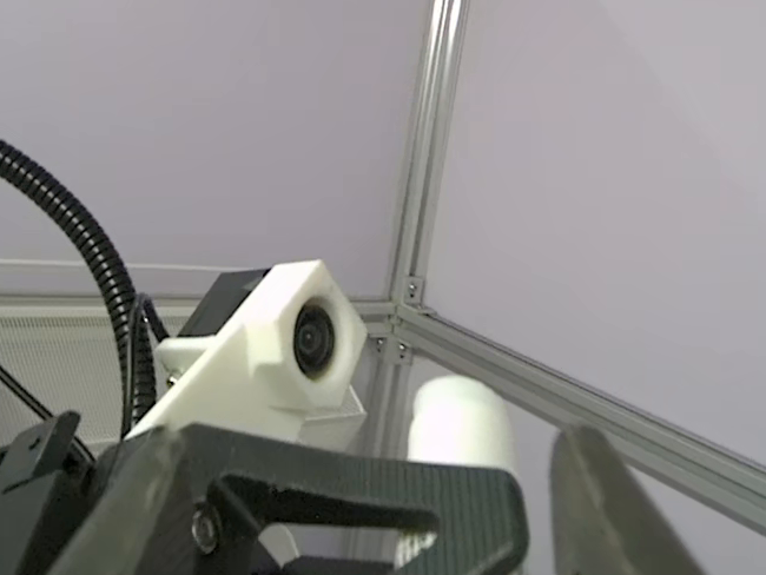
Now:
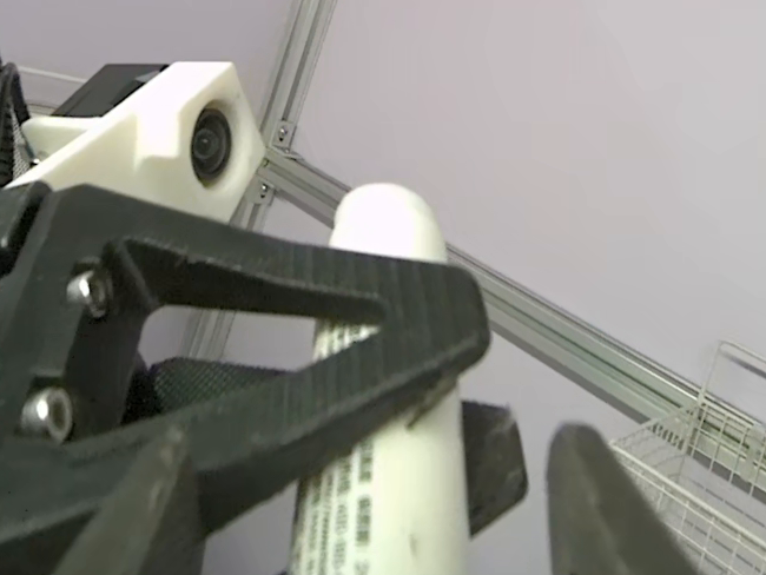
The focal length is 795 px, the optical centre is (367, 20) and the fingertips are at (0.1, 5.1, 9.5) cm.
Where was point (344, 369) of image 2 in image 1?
out of view
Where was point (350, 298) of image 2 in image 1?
[410, 510]
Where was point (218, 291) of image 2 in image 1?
[307, 511]
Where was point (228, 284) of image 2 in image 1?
[312, 505]
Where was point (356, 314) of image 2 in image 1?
[419, 524]
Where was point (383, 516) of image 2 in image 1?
out of view
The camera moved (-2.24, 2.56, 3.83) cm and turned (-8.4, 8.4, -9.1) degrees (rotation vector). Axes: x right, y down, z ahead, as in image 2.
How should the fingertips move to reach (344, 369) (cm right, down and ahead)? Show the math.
Same point in image 1: out of view, so can't triangulate
Depth ≈ 11.2 cm
Right of the camera ≈ -0.3 cm
Down from the camera ≈ 4.6 cm
From the fingertips = (right, down, depth) - fingertips = (-0.3, 4.6, 11.2) - (0.1, 5.1, 9.5) = (-0.4, -0.5, 1.7) cm
Between the fingers? no
